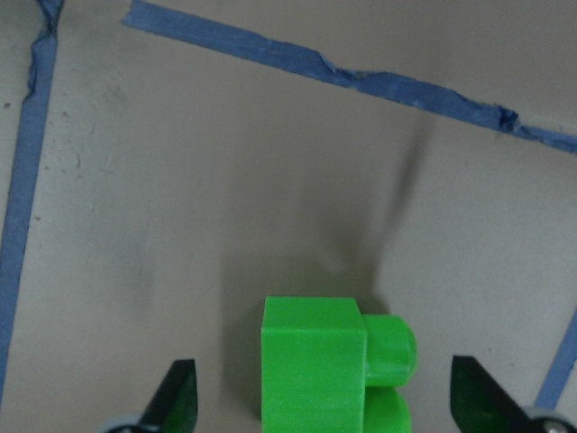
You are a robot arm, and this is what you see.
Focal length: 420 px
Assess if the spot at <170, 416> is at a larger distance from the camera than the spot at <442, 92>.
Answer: No.
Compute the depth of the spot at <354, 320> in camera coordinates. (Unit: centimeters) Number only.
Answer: 15.4
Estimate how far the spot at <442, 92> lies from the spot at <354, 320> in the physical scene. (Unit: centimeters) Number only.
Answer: 9.3
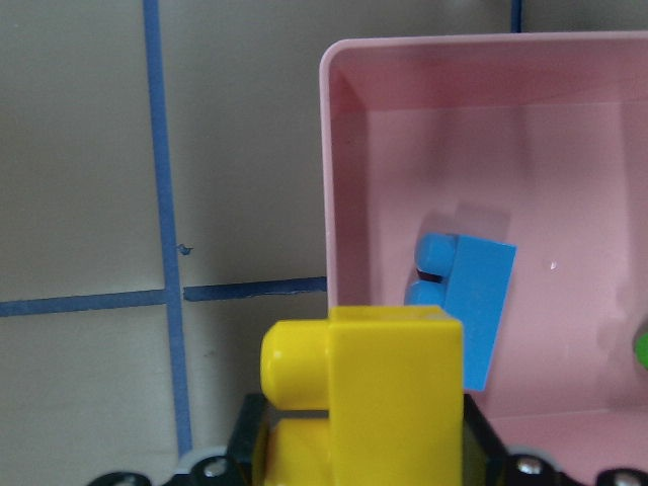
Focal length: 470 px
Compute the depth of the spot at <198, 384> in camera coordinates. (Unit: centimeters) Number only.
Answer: 32.4
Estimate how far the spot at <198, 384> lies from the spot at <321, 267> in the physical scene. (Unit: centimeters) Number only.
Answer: 11.6
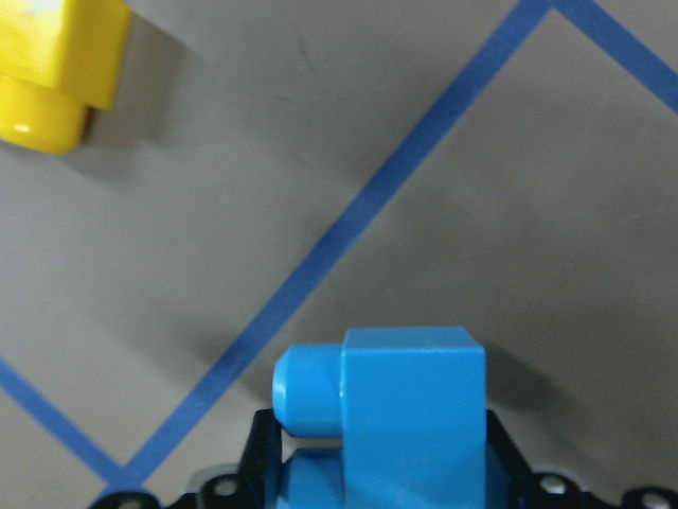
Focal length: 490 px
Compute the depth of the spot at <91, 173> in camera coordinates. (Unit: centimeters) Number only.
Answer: 18.0
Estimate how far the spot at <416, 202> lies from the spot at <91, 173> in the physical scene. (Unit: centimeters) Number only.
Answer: 11.9
